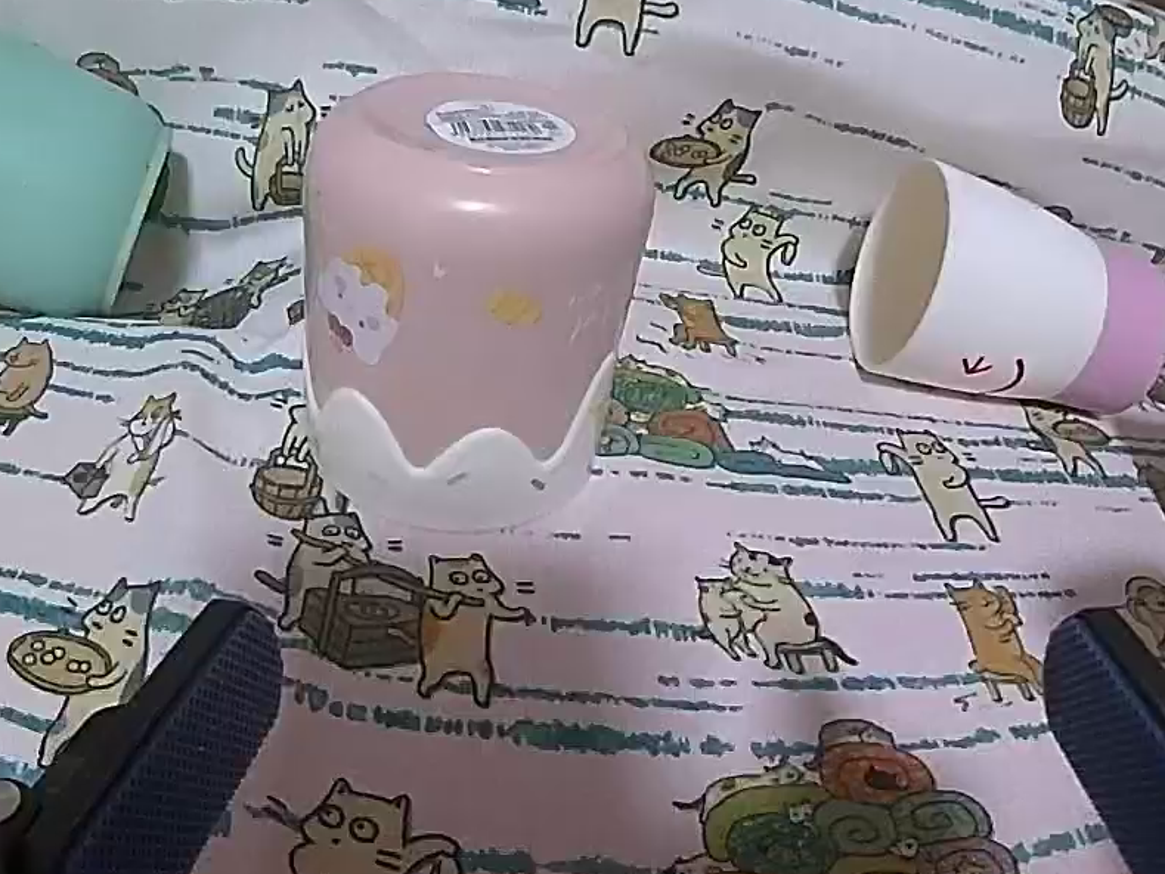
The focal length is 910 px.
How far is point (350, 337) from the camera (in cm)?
19.3
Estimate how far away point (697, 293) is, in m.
0.35
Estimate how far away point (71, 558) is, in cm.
17.9
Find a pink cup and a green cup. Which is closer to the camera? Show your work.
Pink cup: at (476, 210), depth ~ 17.9 cm
Green cup: at (24, 170), depth ~ 22.9 cm
Depths: 17.9 < 22.9
Answer: pink cup
